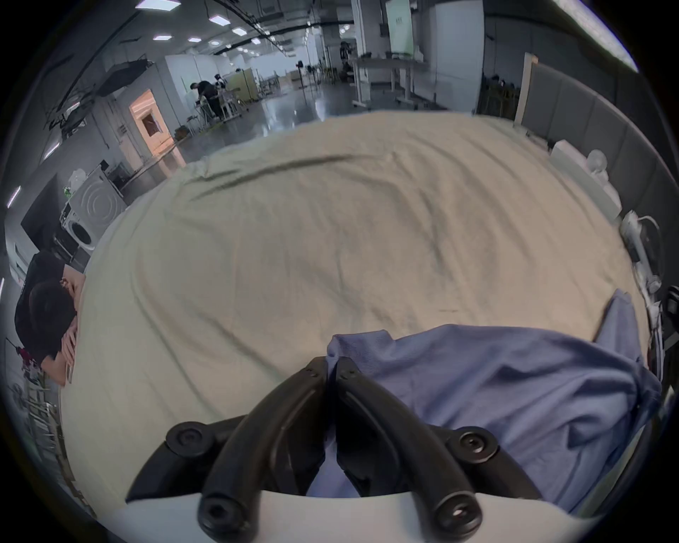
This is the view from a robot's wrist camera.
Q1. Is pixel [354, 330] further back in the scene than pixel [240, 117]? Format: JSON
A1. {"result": false}

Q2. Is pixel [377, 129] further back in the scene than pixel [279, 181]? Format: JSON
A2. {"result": true}

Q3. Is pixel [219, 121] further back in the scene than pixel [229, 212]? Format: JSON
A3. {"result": true}

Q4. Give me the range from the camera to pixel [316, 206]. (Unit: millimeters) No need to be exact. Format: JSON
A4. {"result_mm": 225}

